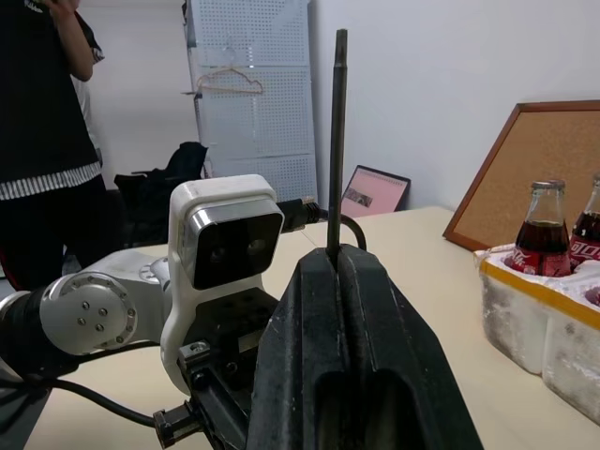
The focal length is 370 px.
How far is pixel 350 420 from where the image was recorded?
0.063 metres

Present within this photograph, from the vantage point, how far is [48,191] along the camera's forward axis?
101.7 cm

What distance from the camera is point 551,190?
1.089ft

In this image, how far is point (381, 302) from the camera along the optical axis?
0.070 metres

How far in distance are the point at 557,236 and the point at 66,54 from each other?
120.8cm

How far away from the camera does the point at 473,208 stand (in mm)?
655

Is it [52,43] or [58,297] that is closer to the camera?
[58,297]

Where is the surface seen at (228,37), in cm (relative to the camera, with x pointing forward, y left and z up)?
(135.3, 24.7, 69.2)

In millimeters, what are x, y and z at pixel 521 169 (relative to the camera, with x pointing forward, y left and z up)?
(603, -372, 91)

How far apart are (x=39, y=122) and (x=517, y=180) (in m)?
1.111

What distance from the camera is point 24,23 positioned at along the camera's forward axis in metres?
0.921

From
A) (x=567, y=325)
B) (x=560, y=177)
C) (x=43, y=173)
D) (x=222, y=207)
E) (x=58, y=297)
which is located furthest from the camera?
(x=43, y=173)

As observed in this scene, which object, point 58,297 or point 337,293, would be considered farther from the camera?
point 58,297

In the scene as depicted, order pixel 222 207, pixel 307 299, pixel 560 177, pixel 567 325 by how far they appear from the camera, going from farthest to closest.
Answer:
pixel 560 177
pixel 567 325
pixel 222 207
pixel 307 299

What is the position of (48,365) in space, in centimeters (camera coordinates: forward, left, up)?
(24.2, 16.4, -9.3)

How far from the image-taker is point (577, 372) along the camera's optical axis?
0.997ft

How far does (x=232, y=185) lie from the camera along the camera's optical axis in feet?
0.550

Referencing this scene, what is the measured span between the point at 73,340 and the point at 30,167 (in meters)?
0.940

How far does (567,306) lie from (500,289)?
7.0 centimetres

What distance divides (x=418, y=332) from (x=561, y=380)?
349mm

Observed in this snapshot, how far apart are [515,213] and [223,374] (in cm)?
57.4

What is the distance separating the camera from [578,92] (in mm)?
574

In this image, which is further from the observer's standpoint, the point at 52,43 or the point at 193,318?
the point at 52,43
